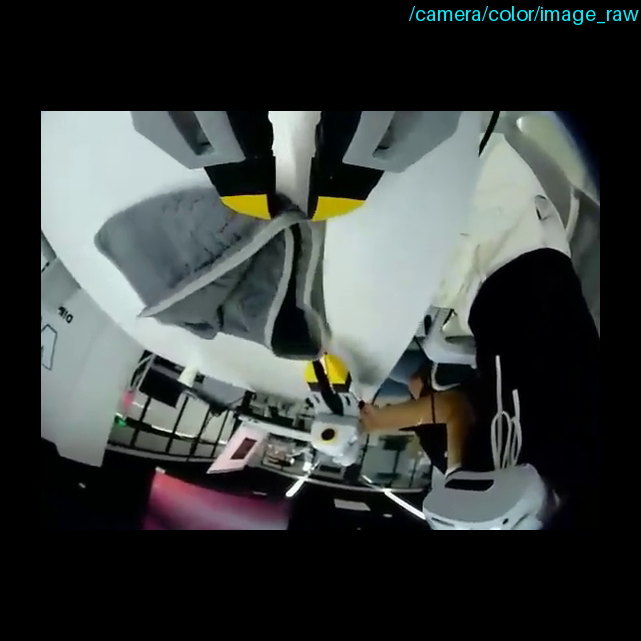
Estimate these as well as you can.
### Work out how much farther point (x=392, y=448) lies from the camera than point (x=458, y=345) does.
Around 4.21 m, I think.

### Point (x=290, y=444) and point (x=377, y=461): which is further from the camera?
My answer is point (x=377, y=461).

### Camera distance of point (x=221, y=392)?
Roughly 2.19 m.

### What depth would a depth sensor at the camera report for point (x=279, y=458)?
Maybe 5.32 m.

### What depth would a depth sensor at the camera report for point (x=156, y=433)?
Looks like 2.71 m.

